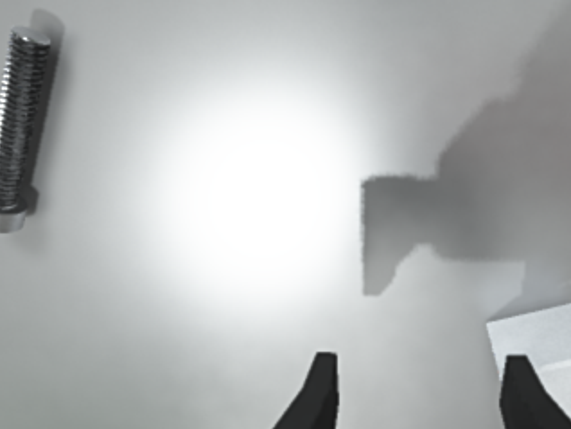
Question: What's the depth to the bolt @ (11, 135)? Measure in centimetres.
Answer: Approximately 18.6 cm.

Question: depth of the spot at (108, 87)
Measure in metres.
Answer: About 0.186 m.

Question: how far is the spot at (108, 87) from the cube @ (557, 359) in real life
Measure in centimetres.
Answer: Close to 17.0 cm.

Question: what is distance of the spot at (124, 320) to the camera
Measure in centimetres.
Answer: Around 22.3 cm.

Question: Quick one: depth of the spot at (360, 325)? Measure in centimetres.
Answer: 20.4 cm.

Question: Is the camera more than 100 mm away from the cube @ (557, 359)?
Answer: yes

